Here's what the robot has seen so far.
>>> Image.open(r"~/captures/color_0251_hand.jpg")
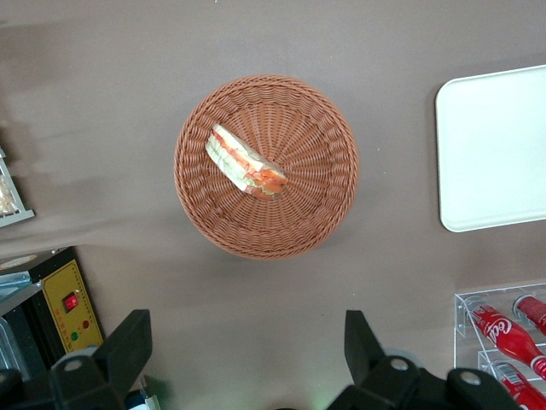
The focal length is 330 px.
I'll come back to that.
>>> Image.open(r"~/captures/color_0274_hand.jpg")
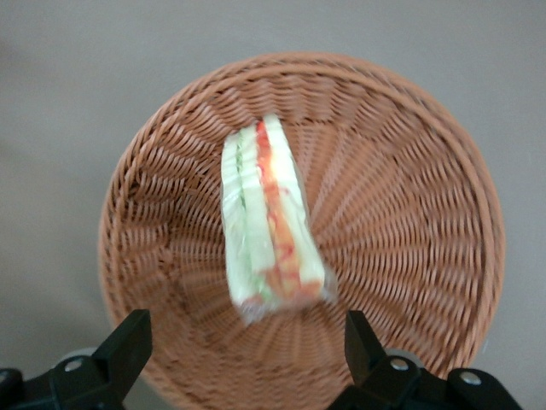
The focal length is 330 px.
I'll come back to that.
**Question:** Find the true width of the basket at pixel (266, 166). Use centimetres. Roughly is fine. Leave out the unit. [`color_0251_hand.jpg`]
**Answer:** 29

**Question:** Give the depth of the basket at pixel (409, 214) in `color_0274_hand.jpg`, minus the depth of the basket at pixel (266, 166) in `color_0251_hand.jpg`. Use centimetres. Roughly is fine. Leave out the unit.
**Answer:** -19

